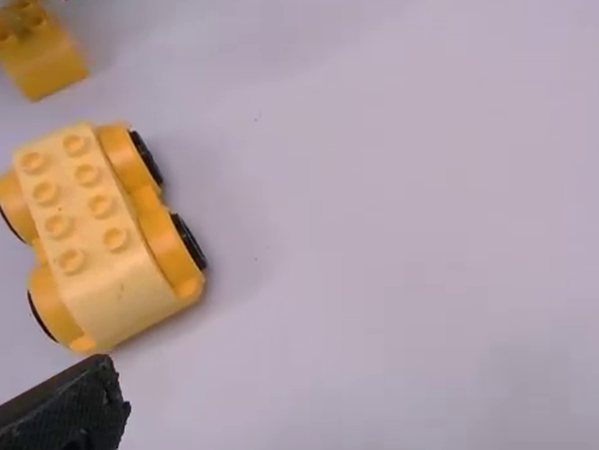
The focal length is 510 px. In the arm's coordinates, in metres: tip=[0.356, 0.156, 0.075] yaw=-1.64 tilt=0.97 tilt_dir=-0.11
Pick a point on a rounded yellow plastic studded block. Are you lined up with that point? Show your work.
Rounded yellow plastic studded block: pixel (122, 263)
Where the gripper would land, going straight down: (354, 433)
Gap right in the picture ≈ -0.084 m
Gap up in the picture ≈ 0.051 m
Picture right, in the arm's axes = (cos(yaw), sin(yaw)) = (cos(-1.64), sin(-1.64)) = (-0.069, -0.998)
Picture up, in the arm's axes = (-sin(yaw), cos(yaw)) = (0.998, -0.069)
Move = gap right × picture right + gap up × picture up = -0.084 × (-0.069, -0.998) + 0.051 × (0.998, -0.069) = (0.057, 0.080) m
Goal = tip + move = (0.356, 0.156) + (0.057, 0.080) = (0.413, 0.236) m
Distance to move = √(0.057² + 0.080²) = 0.098 m
Lined up (within 0.02 m)? 0.098 ≥ 0.02, so no
